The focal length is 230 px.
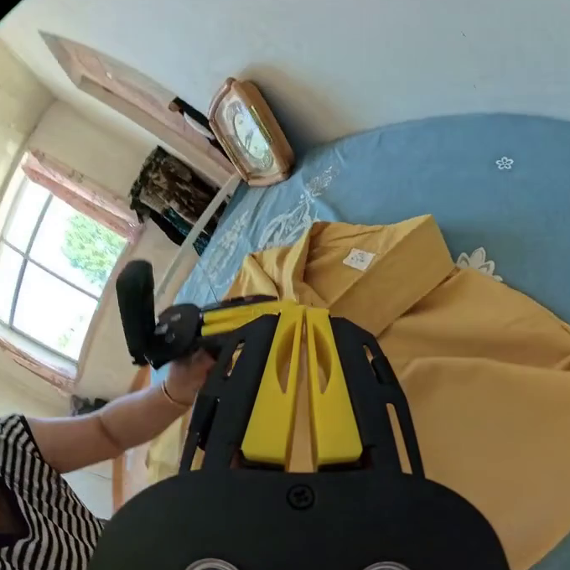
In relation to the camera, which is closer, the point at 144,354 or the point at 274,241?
the point at 144,354

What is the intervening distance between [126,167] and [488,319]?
3458mm

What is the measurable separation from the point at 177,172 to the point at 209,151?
1.637ft

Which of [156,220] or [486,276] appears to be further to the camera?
[156,220]

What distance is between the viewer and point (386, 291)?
189mm

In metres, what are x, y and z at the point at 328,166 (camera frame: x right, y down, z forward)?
(0.100, -0.292, 0.534)

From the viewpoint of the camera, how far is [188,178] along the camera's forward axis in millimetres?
2022

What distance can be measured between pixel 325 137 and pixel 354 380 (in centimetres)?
71.8

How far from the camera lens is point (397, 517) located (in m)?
0.03

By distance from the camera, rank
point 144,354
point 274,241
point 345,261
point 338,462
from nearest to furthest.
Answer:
point 338,462 < point 144,354 < point 345,261 < point 274,241

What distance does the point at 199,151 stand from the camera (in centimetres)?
181.1

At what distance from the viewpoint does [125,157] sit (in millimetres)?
2340

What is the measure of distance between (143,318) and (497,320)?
1.021 feet

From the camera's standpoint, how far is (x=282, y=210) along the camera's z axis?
0.60 metres

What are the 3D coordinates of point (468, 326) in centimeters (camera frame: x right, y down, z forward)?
(14.9, 3.0, 15.3)

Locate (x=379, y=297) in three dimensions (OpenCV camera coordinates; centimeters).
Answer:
(8.1, 0.9, 19.1)

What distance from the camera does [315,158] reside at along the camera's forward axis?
619 mm

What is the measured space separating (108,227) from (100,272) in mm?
693

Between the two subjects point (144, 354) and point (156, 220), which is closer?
point (144, 354)

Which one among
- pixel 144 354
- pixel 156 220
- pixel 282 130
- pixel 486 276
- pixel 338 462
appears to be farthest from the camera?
pixel 156 220

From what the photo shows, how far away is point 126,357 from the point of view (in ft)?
10.02

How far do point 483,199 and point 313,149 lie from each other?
1.926 feet

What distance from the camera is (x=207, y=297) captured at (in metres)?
0.71
